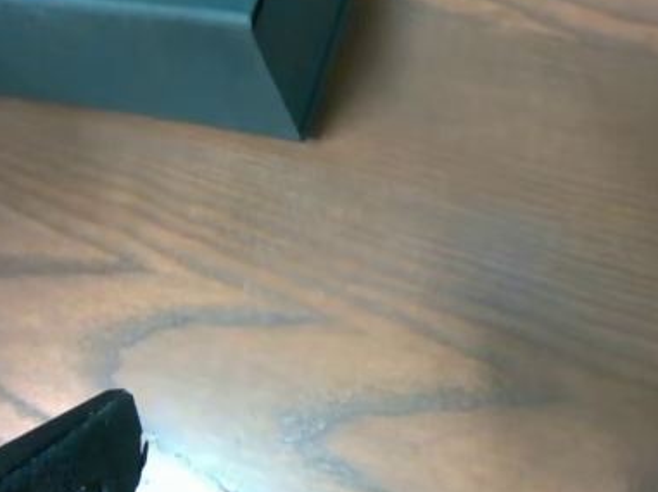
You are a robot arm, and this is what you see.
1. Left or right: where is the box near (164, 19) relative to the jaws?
The box? left.
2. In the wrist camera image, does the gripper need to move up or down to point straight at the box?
Up, as the camera sees it.
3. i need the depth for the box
Around 19.9 centimeters.
